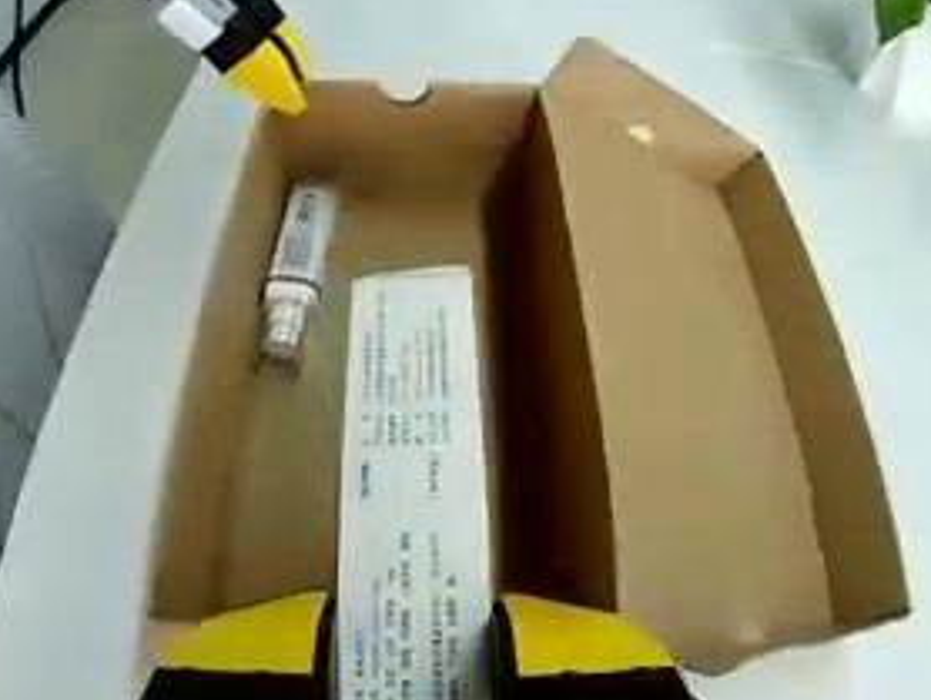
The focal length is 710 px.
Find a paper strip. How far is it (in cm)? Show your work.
Pixel: (416, 507)
Edges: (339, 549), (490, 549)
Size in pixels = 490 - 339 = 151 px
Actual size ≈ 2.7 cm
Distance from the camera = focal length * actual size / size in pixels = 710 * 2.7 / 151 = 12.7 cm
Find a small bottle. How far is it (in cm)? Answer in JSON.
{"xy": [299, 272], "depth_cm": 36.7}
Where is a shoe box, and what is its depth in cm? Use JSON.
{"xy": [517, 373], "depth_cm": 36.2}
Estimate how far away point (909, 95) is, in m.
0.533
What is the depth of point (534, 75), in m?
0.543
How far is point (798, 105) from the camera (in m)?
0.543
